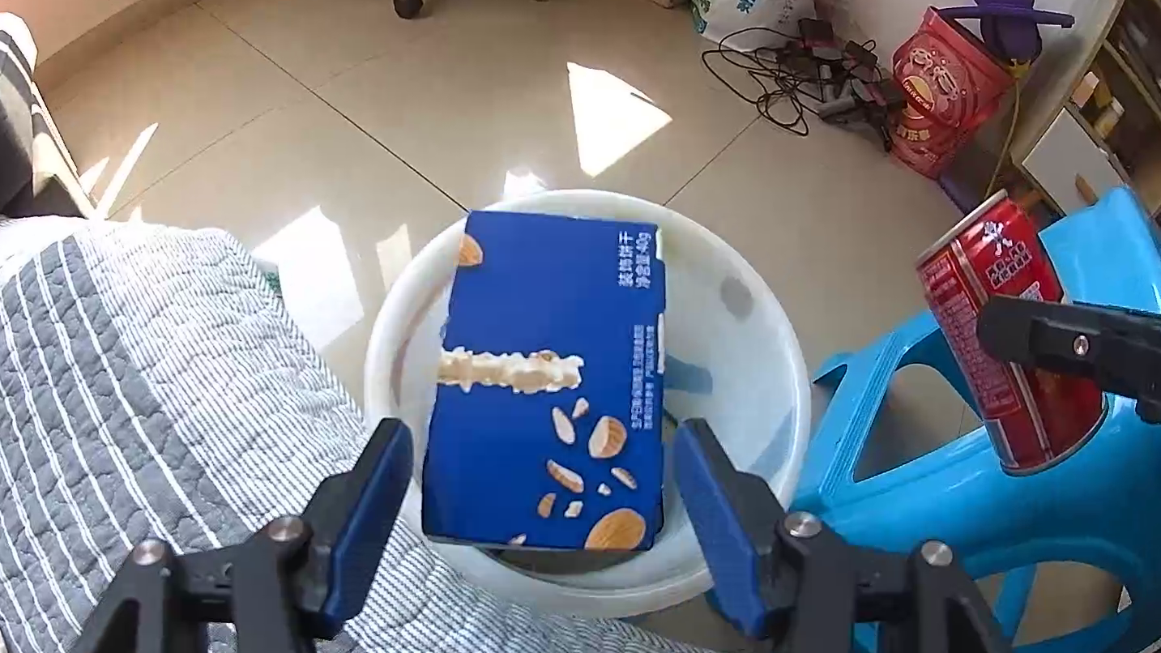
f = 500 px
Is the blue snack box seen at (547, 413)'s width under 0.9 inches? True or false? False
